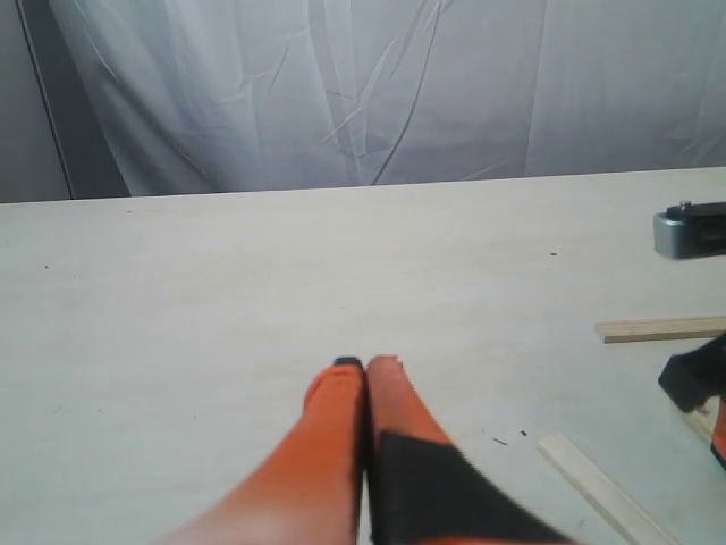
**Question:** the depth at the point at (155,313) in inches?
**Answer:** Close to 18.2 in.

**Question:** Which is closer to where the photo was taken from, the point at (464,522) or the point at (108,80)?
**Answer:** The point at (464,522) is nearer the lens.

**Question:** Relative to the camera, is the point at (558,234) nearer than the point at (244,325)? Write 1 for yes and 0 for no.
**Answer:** 0

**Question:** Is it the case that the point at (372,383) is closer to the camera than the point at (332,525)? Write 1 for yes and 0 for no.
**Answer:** 0

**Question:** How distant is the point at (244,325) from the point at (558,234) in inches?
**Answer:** 13.3 in or so.

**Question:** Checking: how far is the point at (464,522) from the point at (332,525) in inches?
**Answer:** I'd say 0.6 in.

